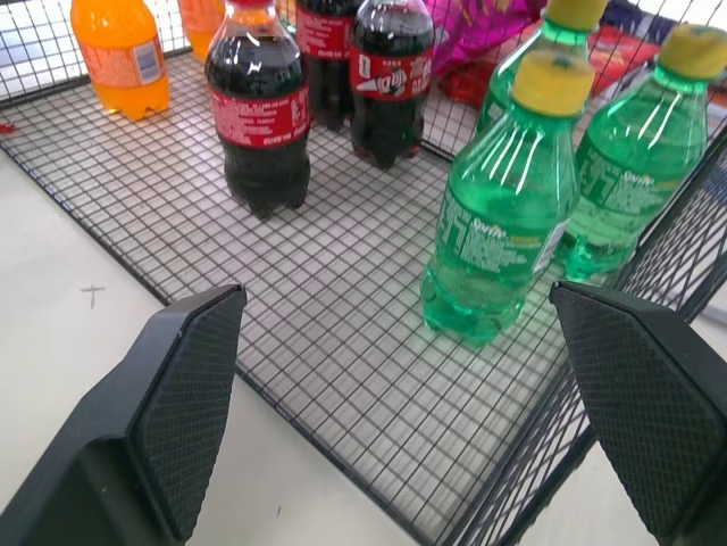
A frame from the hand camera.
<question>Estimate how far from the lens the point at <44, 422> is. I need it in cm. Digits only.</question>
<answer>22.2</answer>
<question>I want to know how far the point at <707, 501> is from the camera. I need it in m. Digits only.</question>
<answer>0.061</answer>
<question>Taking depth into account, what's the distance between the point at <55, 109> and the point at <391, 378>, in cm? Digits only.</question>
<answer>39.0</answer>
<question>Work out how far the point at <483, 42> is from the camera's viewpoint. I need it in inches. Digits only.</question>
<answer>18.0</answer>
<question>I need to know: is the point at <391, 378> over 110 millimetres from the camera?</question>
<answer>Yes.</answer>
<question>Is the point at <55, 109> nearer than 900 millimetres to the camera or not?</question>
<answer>Yes.</answer>
